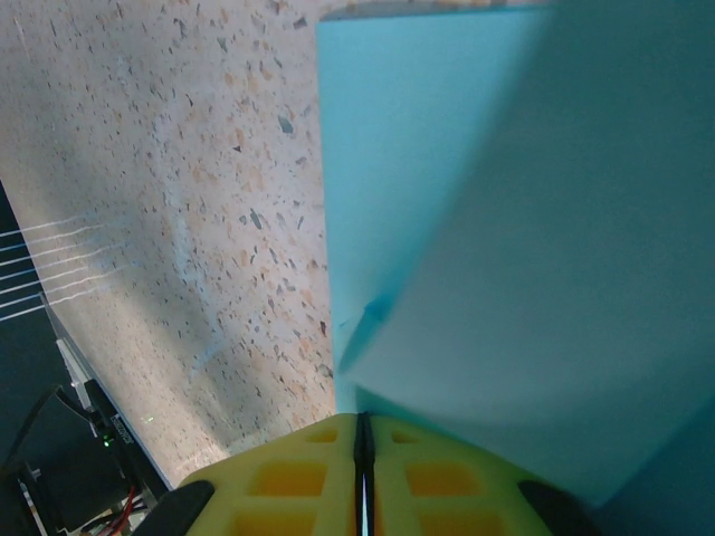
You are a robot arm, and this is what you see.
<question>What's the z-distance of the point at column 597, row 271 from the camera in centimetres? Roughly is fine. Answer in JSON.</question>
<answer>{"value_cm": 5}</answer>
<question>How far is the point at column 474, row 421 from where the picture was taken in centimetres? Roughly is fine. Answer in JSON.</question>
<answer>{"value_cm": 7}</answer>
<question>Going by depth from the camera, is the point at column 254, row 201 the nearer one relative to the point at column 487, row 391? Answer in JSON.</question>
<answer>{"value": false}</answer>
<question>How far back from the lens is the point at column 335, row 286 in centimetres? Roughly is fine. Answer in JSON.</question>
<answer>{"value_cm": 9}</answer>
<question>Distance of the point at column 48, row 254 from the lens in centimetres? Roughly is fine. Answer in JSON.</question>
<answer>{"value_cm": 40}</answer>
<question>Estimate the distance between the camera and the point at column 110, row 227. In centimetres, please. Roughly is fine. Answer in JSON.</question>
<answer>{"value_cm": 20}</answer>
